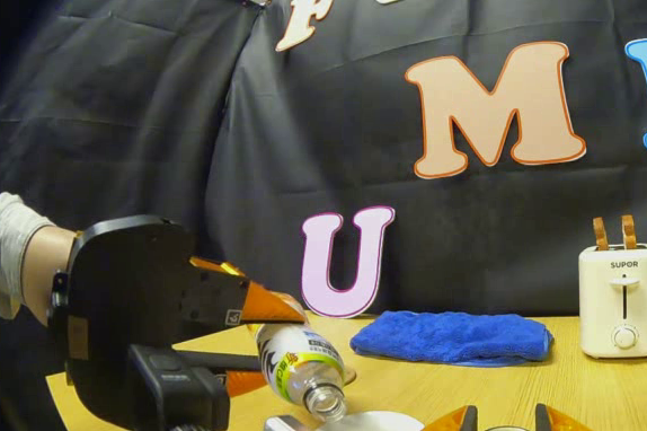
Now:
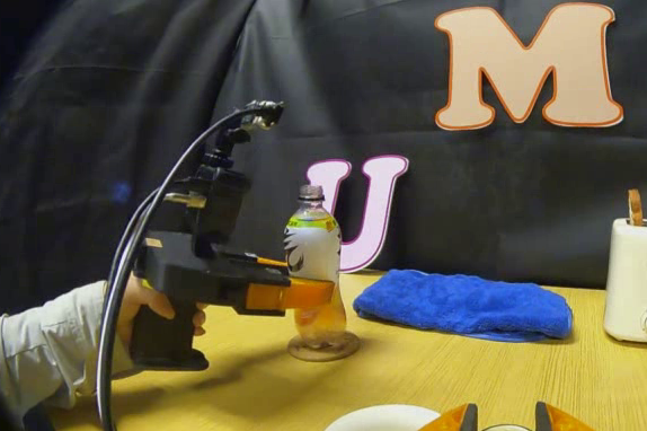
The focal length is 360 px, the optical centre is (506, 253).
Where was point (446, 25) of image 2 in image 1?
[416, 77]
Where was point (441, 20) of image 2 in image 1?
[411, 73]
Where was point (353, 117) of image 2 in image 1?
[340, 172]
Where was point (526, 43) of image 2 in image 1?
[490, 88]
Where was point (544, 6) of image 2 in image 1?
[504, 49]
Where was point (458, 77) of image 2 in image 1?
[431, 127]
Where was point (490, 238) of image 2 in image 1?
[476, 276]
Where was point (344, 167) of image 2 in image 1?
[336, 220]
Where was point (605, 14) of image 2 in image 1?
[560, 50]
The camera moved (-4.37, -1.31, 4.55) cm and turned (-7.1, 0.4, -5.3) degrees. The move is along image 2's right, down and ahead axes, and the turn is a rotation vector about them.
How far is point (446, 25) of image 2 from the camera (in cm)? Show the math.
Match in image 1: (416, 77)
Lens distortion: too large to triangulate
Depth by eye: about 70.3 cm
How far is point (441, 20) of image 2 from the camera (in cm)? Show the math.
Match in image 1: (411, 73)
Lens distortion: too large to triangulate
Depth by eye: about 70.3 cm
